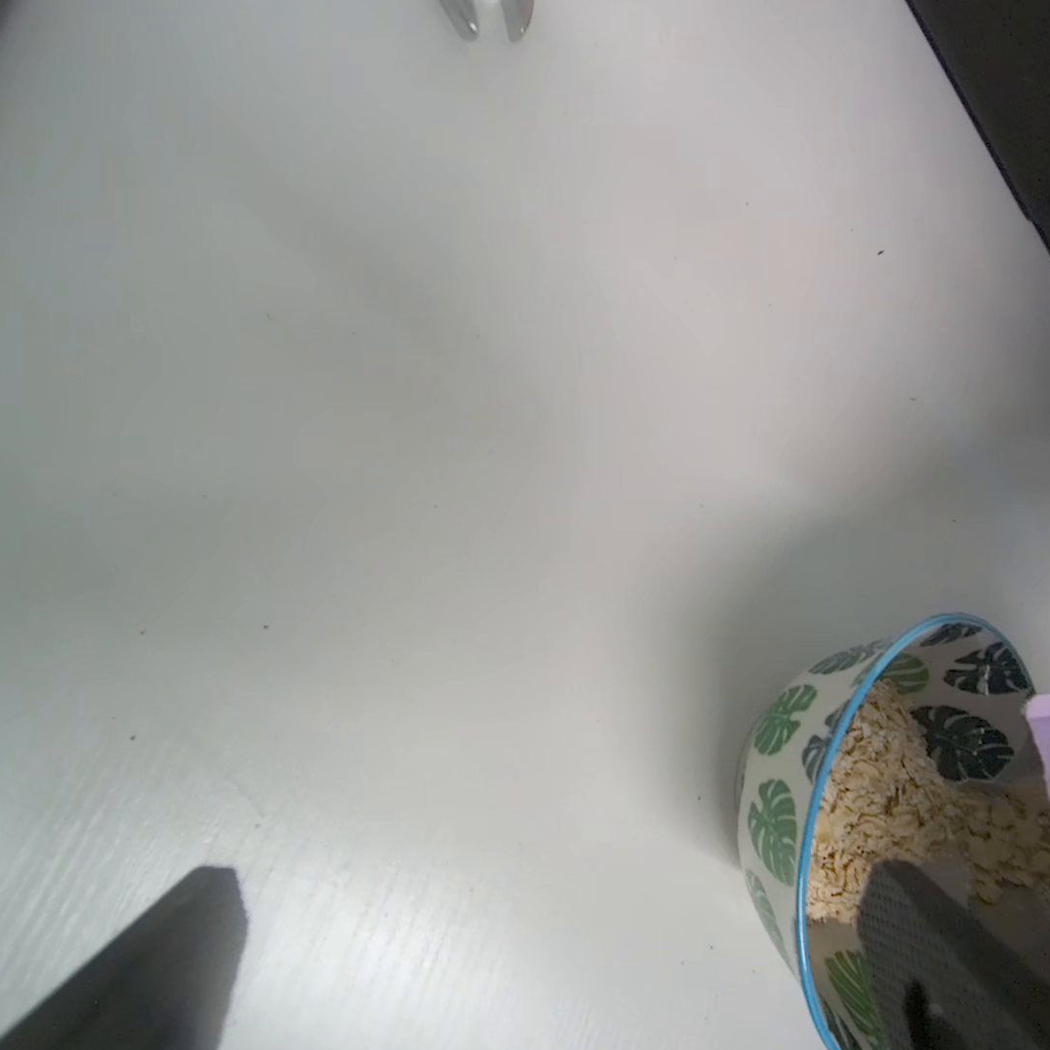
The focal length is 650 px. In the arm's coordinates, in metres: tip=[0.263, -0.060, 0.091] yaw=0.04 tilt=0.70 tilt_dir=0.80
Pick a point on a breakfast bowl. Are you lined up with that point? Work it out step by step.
Breakfast bowl: pixel (774, 818)
Going straight down, the gripper lands at: (383, 734)
Gap right in the image ≈ 0.095 m
Gap up in the image ≈ -0.026 m
Image right, in the arm's axes = (cos(yaw), sin(yaw)) = (cos(0.04), sin(0.04)) = (0.999, 0.040)
Image up, in the arm's axes = (-sin(yaw), cos(yaw)) = (-0.040, 0.999)
Move = gap right × image right + gap up × image up = 0.095 × (0.999, 0.040) + (-0.026) × (-0.040, 0.999) = (0.096, -0.022) m
Target = tip + move = (0.263, -0.060) + (0.096, -0.022) = (0.359, -0.082) m
Distance to move = √(0.096² + (-0.022)²) = 0.098 m
Lined up (within 0.02 m)? 0.098 ≥ 0.02, so no
